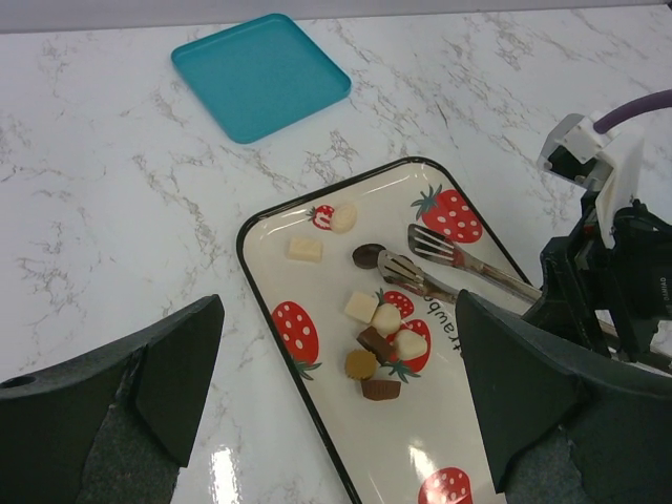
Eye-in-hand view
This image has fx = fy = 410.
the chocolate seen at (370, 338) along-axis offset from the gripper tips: 105 mm
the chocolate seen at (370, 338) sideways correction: 28 mm to the right
